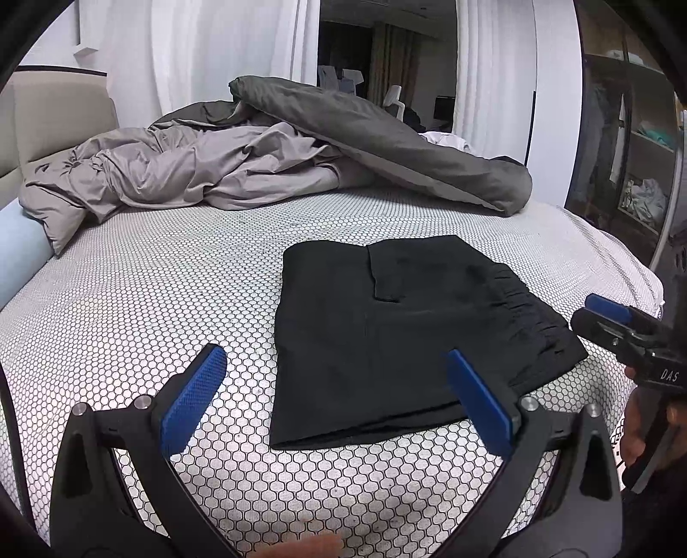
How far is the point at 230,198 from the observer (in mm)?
687

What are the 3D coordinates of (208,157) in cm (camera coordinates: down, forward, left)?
(-34.8, 66.1, 37.9)

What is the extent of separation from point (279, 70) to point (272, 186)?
136.5cm

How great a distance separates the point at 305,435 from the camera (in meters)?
0.192

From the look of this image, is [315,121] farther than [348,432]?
Yes

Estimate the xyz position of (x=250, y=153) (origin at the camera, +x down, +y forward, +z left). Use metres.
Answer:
(-0.360, 0.699, 0.255)

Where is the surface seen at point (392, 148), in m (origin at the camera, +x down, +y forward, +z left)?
(-0.368, 0.695, -0.160)

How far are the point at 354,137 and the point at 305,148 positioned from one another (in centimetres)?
15.0

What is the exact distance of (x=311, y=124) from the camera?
0.756 meters

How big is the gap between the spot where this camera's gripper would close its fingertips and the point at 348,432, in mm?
121

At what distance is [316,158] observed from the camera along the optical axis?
0.735 meters

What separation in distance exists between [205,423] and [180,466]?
0.052m

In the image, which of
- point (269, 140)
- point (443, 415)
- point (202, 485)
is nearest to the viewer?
point (202, 485)

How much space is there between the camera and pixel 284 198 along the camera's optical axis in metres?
0.745

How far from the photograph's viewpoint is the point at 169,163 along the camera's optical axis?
0.640 metres

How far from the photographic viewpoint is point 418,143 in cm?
69.5

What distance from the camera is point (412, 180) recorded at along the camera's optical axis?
730 millimetres

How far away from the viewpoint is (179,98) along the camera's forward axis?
4.269ft

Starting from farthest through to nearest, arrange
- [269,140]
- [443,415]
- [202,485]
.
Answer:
[269,140] > [443,415] > [202,485]

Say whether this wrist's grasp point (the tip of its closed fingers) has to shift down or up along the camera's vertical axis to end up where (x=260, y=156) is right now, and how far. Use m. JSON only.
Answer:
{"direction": "up", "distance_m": 0.384}

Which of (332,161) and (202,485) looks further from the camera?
(332,161)

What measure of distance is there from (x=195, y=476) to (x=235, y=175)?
707 mm

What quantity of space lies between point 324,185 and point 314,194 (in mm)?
46

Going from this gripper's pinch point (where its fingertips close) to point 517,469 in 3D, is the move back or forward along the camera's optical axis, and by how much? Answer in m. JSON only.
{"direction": "back", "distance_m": 0.091}

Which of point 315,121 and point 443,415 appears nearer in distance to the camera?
point 443,415

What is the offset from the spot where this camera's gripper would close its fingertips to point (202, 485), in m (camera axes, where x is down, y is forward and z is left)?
(0.137, 0.015, 0.110)

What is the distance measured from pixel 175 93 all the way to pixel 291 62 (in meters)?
0.836
